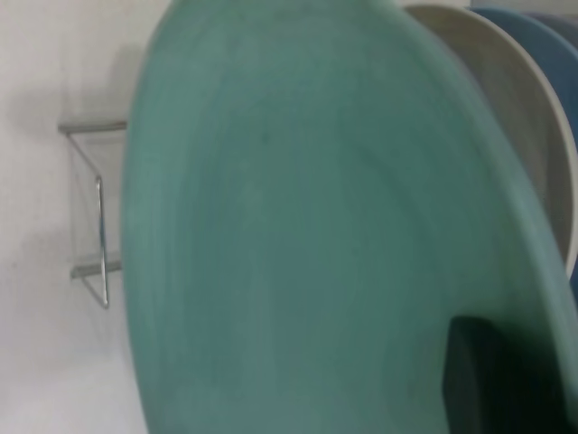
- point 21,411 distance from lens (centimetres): 34
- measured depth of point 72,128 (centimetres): 32
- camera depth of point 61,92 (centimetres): 31
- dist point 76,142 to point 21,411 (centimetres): 17
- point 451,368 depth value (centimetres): 12
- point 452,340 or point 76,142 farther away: point 76,142
